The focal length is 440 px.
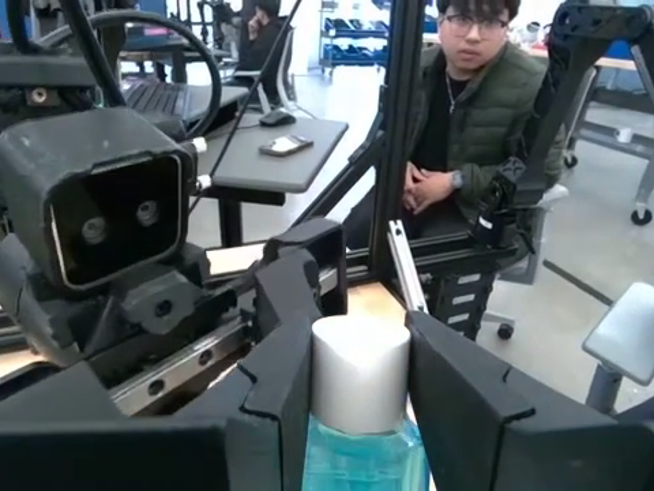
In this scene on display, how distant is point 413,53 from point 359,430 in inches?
21.58

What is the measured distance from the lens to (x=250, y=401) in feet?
0.21

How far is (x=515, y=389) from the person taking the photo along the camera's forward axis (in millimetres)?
67

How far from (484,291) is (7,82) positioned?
764 millimetres

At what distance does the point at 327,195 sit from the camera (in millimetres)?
614

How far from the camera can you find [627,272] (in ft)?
7.94

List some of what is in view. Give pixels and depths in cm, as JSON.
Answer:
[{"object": "white cap", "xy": [357, 371], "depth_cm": 8.8}, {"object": "table", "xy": [275, 160], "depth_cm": 99.9}]

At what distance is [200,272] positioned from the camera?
0.17 metres

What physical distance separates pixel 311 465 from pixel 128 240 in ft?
0.32

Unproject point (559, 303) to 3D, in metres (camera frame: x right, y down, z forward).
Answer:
(1.128, 0.282, 2.158)

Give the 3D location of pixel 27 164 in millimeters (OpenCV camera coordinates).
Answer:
(-89, -24, 128)

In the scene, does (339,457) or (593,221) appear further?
(593,221)

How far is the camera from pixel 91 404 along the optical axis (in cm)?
11.0

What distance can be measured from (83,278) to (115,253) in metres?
0.01

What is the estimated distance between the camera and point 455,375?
0.07 meters

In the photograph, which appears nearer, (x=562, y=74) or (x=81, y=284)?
(x=81, y=284)

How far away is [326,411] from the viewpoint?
0.09 metres
